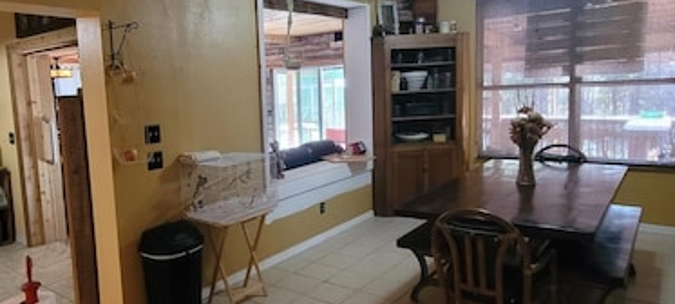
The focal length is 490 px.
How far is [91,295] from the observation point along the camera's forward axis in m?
3.09

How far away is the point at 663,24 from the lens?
4859 millimetres

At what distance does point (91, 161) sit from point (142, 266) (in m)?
0.74

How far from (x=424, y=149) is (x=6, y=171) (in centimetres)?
438

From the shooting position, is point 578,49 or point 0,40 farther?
point 578,49

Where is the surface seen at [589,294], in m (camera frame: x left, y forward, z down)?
(-1.63, 3.68, 0.94)

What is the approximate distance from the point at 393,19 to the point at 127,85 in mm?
3467

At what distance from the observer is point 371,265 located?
4155mm

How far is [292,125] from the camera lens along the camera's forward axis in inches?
330

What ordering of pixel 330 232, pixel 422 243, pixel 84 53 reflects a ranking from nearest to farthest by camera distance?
pixel 84 53
pixel 422 243
pixel 330 232

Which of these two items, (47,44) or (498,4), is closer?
(47,44)

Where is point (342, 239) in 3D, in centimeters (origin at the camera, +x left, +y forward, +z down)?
(-2, 479, 84)

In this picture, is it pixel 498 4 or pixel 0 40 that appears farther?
pixel 498 4

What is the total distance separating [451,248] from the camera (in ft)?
8.30

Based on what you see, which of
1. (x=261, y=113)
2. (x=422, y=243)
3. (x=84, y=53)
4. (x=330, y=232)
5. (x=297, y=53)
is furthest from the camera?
(x=297, y=53)

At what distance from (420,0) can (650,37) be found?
2123mm

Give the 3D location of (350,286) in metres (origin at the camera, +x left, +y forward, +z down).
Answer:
(-0.07, 3.71, 0.99)

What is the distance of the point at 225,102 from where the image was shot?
3.53 metres

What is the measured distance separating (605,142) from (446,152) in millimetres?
1414

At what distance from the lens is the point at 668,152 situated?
501 centimetres

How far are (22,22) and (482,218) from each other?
400 centimetres

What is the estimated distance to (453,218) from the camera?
253 centimetres

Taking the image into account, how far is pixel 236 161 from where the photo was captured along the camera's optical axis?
329 cm
